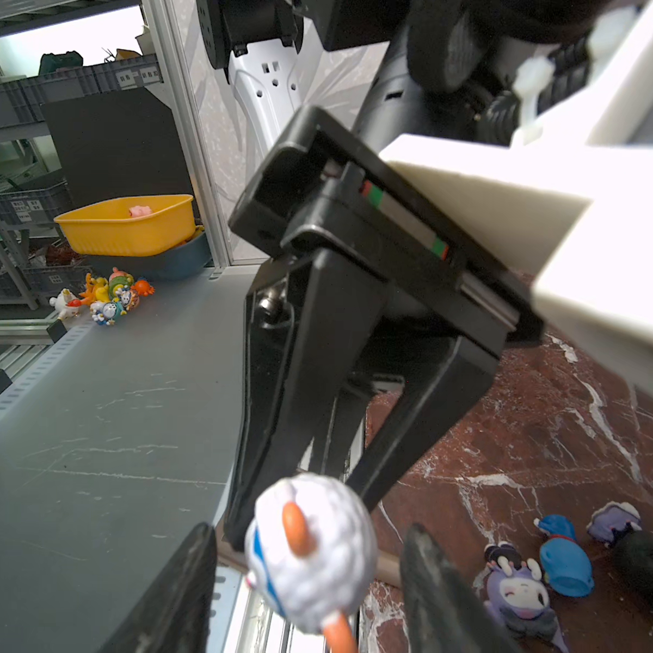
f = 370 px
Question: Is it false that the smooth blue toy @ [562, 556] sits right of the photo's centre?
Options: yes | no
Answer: no

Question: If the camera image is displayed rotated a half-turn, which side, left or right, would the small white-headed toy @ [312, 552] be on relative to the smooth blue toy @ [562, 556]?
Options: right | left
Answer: right

